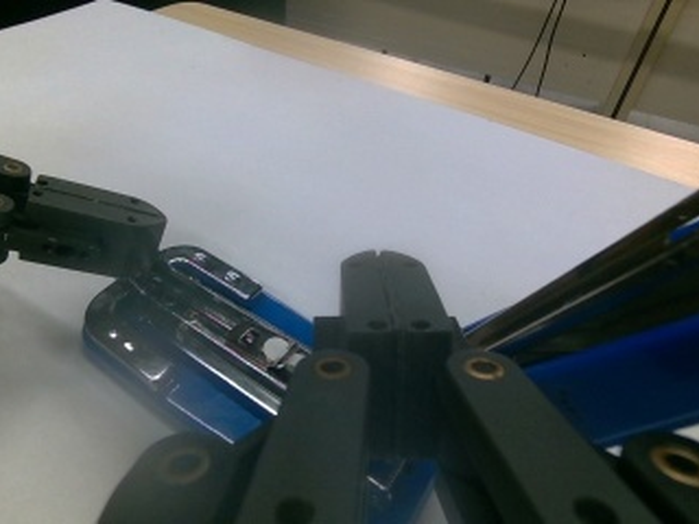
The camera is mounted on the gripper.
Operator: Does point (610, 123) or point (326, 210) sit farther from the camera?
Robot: Point (610, 123).
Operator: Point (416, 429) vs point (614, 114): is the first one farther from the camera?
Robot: No.
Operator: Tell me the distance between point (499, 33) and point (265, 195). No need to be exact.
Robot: 1254 mm.
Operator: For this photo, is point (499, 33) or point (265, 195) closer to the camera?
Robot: Point (265, 195).
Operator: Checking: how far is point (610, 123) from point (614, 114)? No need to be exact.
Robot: 1083 mm.
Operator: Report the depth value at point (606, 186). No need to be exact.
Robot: 263 mm.
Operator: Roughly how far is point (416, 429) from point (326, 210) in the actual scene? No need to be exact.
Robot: 169 mm.
